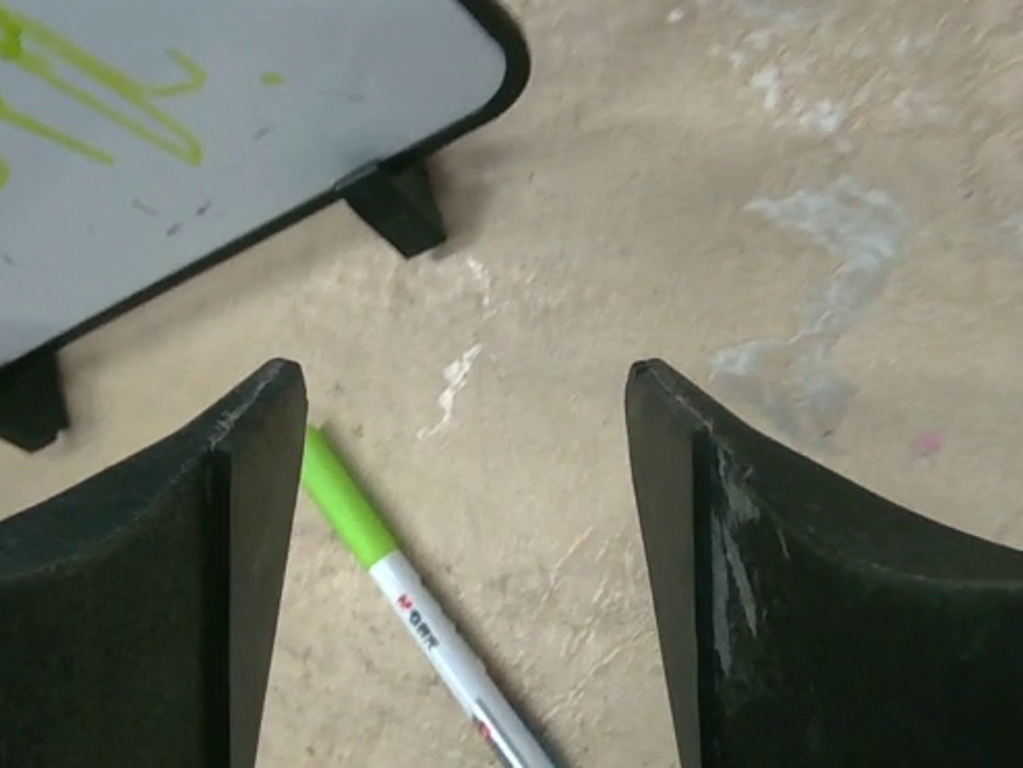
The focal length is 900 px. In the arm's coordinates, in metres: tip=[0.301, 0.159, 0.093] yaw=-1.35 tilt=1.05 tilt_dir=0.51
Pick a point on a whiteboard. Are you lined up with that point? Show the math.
Whiteboard: pixel (17, 21)
Where the gripper would land if it went straight down: (610, 439)
Offset right in the picture: about -0.073 m
Offset up in the picture: about 0.075 m
Picture right, in the arm's axes = (cos(yaw), sin(yaw)) = (cos(-1.35), sin(-1.35)) = (0.219, -0.976)
Picture up, in the arm's axes = (-sin(yaw), cos(yaw)) = (0.976, 0.219)
Move = offset right * picture right + offset up * picture up = -0.073 * (0.219, -0.976) + 0.075 * (0.976, 0.219) = (0.057, 0.088) m
Goal = tip + move = (0.301, 0.159) + (0.057, 0.088) = (0.358, 0.247) m
Length of the move = sqrt(0.057^2 + 0.088^2) = 0.105 m
Lined up (within 0.02 m)? 0.105 >= 0.02, so no
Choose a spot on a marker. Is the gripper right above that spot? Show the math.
Marker: pixel (328, 483)
Where the gripper would land if it went straight down: (610, 439)
Offset right in the picture: about -0.078 m
Offset up in the picture: about -0.012 m
Picture right, in the arm's axes = (cos(yaw), sin(yaw)) = (cos(-1.35), sin(-1.35)) = (0.219, -0.976)
Picture up, in the arm's axes = (-sin(yaw), cos(yaw)) = (0.976, 0.219)
Move = offset right * picture right + offset up * picture up = -0.078 * (0.219, -0.976) + (-0.012) * (0.976, 0.219) = (-0.029, 0.073) m
Goal = tip + move = (0.301, 0.159) + (-0.029, 0.073) = (0.272, 0.232) m
Length of the move = sqrt((-0.029)^2 + 0.073^2) = 0.079 m
Lined up (within 0.02 m)? 0.079 >= 0.02, so no
